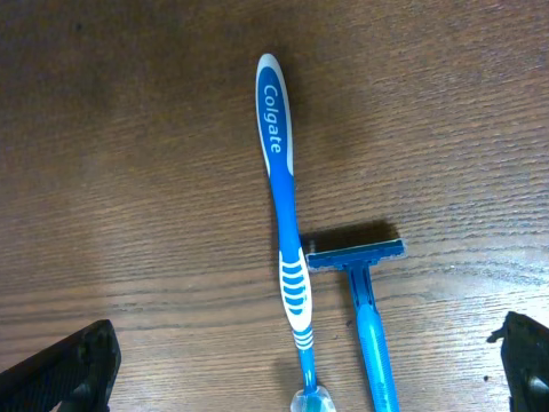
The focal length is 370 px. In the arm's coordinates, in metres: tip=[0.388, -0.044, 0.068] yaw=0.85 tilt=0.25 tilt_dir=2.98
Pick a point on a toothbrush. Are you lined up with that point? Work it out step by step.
Toothbrush: pixel (296, 290)
Spot straight below the gripper: (316, 253)
Gap right in the image: about -0.007 m
Gap up in the image: about -0.016 m
Image right, in the arm's axes = (cos(yaw), sin(yaw)) = (cos(0.85), sin(0.85)) = (0.660, 0.751)
Image up, in the arm's axes = (-sin(yaw), cos(yaw)) = (-0.751, 0.660)
Move = gap right * image right + gap up * image up = -0.007 * (0.660, 0.751) + (-0.016) * (-0.751, 0.660) = (0.007, -0.016) m
Goal = tip + move = (0.388, -0.044) + (0.007, -0.016) = (0.395, -0.060) m
Distance to move = sqrt(0.007^2 + (-0.016)^2) = 0.017 m
Lined up (within 0.02 m)? 0.017 < 0.02, so yes
